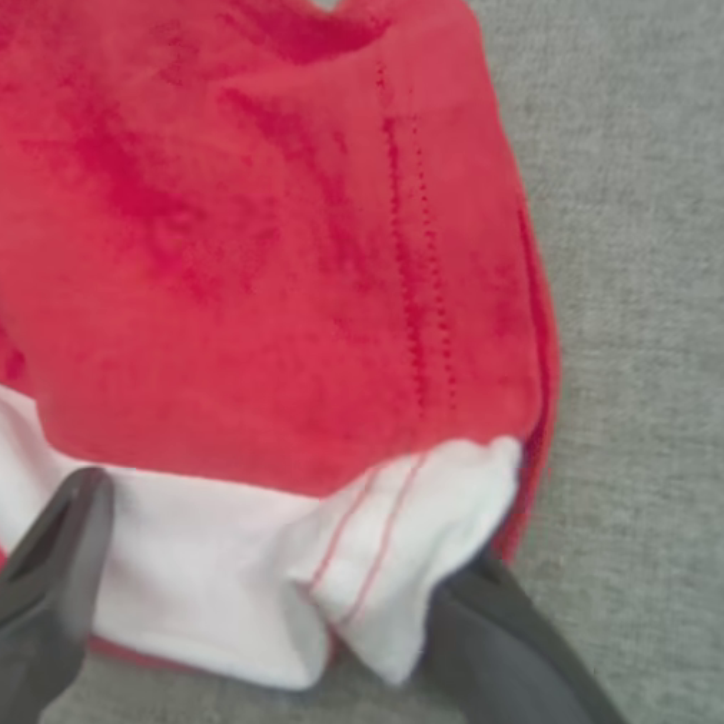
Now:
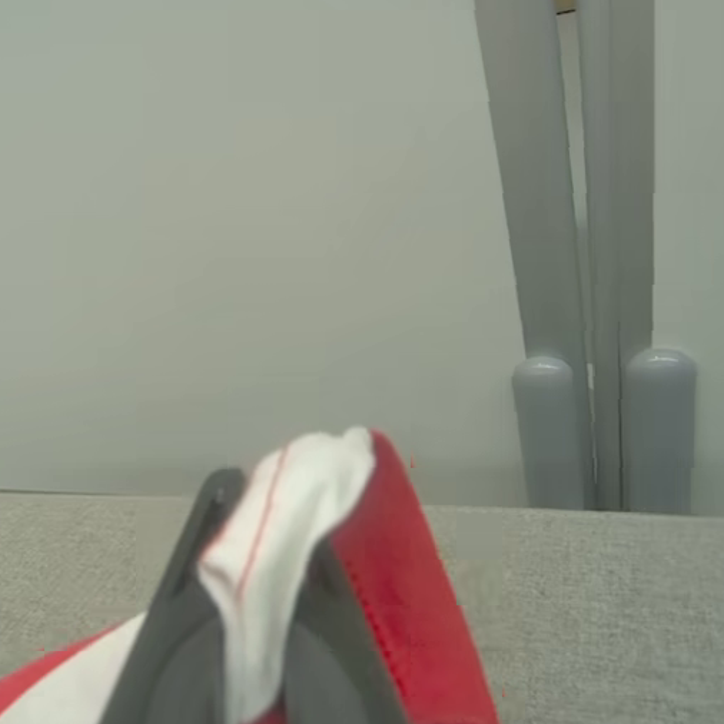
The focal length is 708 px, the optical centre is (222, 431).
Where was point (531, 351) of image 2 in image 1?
out of view
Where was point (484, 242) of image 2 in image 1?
out of view
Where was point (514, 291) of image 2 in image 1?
out of view
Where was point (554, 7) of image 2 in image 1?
out of view
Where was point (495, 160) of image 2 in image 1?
out of view
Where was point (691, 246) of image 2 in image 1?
out of view
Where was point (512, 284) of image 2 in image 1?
out of view
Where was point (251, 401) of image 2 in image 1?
out of view
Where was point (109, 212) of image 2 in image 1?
out of view
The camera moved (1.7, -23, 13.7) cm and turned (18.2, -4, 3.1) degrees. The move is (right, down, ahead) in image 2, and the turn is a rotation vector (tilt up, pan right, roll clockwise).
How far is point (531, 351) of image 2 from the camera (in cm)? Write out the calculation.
Same point in image 1: out of view, so can't triangulate
Depth by eye ≈ 46.2 cm
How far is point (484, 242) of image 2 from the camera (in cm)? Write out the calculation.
Same point in image 1: out of view, so can't triangulate
Depth by eye ≈ 42.3 cm
